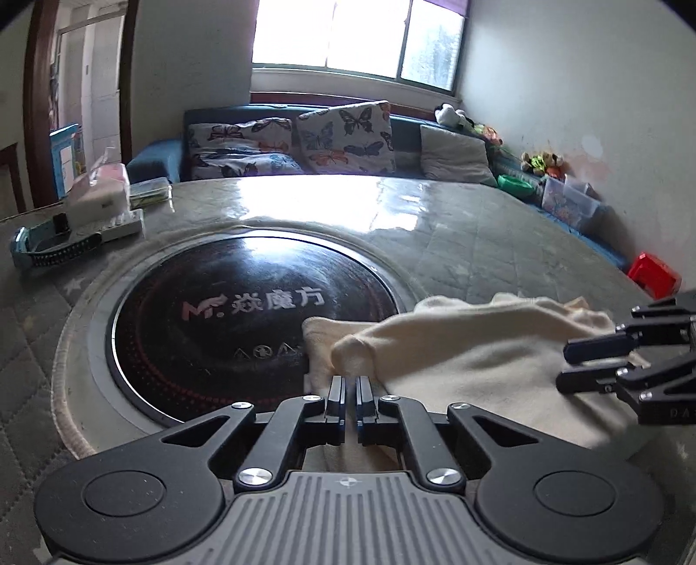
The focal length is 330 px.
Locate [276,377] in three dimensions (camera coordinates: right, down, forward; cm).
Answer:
(-4.3, 4.1, 18.0)

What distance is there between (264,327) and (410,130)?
2.075 metres

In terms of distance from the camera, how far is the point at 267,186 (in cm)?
43.0

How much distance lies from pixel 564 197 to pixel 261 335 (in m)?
2.067

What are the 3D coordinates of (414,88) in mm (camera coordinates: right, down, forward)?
(552, -1903, 2304)

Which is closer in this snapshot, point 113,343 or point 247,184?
point 113,343

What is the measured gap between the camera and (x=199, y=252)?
0.894 ft

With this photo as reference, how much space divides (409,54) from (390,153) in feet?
4.540

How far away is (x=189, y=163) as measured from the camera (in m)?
1.327

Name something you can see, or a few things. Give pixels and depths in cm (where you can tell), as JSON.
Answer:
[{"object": "watch strap", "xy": [57, 252]}, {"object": "cream garment", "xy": [487, 361], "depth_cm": 18.1}, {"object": "black round hotplate", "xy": [244, 313], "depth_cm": 21.8}]

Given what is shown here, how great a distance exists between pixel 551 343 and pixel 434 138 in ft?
6.827

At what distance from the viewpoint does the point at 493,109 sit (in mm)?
2152

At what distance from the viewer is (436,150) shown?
1.917m

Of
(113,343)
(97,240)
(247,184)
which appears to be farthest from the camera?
(247,184)

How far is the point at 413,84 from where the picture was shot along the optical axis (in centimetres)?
235.2

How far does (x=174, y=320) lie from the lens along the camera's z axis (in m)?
0.200

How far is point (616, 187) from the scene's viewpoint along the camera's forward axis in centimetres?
139.3

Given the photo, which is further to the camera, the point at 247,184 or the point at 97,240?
the point at 247,184
